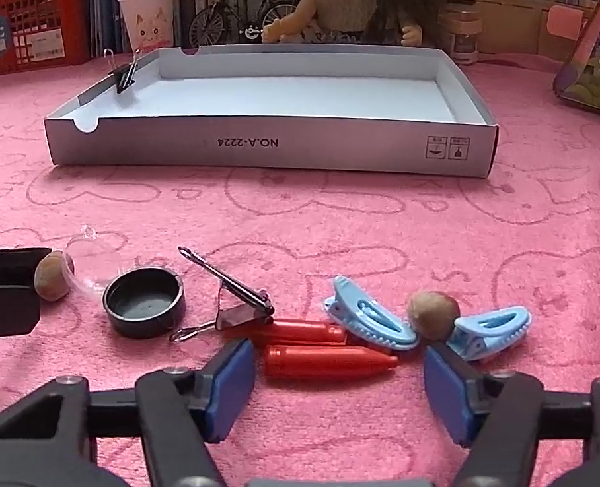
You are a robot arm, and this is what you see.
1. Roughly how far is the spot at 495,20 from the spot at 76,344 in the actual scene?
60.3 cm
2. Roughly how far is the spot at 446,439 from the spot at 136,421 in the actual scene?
10.1 cm
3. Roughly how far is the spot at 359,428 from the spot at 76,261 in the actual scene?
16.0 cm
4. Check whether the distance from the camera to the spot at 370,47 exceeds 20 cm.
yes
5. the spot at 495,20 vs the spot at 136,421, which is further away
the spot at 495,20
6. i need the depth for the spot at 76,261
22.9 cm
